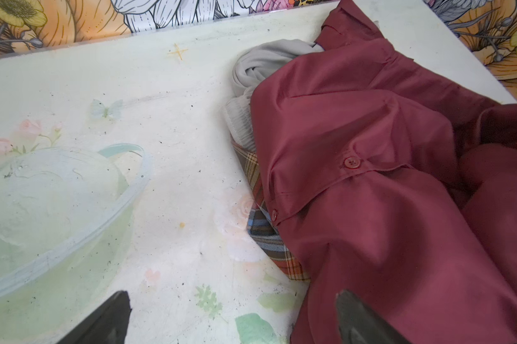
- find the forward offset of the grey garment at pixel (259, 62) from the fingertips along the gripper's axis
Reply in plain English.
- Only counting the approach direction, the grey garment at pixel (259, 62) is forward of the fingertip plane by 12.0 in.
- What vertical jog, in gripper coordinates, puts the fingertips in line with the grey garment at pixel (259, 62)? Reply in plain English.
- The up/down move of the end effector in its own frame that lines it up with the grey garment at pixel (259, 62) is 3.8 in up.
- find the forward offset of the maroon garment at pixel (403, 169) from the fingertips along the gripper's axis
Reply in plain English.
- Only counting the approach direction, the maroon garment at pixel (403, 169) is forward of the fingertip plane by 4.0 in.
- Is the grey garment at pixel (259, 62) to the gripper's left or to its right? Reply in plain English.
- To line up with the grey garment at pixel (259, 62), the gripper must shift right.
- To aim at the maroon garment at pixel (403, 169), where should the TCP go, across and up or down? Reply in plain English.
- The sideways and vertical offset from the gripper's axis to the maroon garment at pixel (403, 169) is 5.7 in to the right and 0.7 in up.
